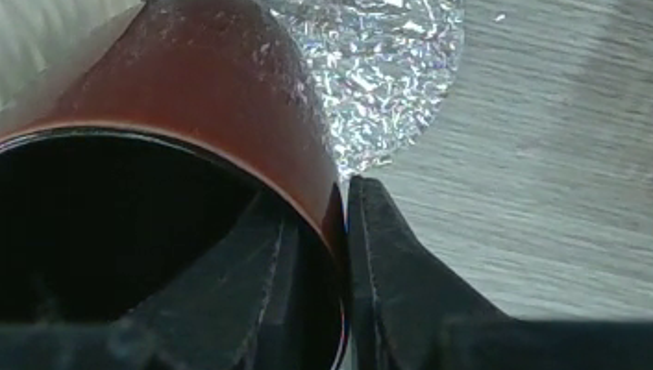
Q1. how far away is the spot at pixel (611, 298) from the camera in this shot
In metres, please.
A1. 0.272 metres

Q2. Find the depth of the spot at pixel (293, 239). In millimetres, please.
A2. 112 millimetres

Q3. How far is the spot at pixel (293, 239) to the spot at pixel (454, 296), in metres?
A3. 0.030 metres

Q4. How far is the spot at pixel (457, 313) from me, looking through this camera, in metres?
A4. 0.085 metres

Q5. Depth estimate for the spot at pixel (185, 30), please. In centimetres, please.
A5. 13.5 centimetres

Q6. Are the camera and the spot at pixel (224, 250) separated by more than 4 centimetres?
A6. yes

